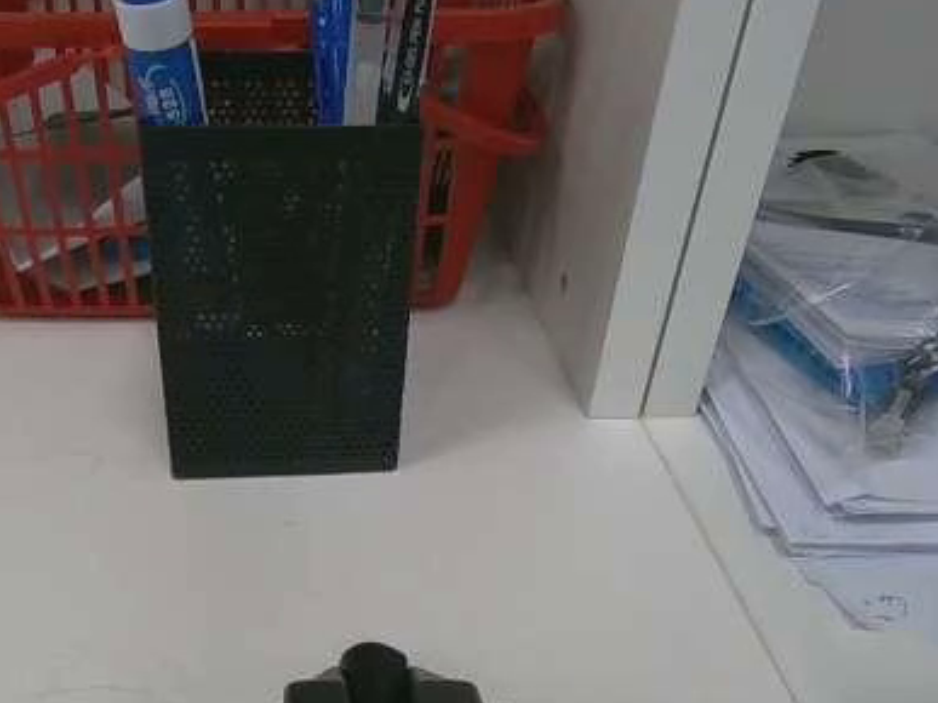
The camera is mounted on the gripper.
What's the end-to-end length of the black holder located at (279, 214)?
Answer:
About 12.9 cm.
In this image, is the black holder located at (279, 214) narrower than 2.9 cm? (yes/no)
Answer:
no
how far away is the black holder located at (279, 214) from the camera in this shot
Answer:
Its depth is about 24.8 cm.
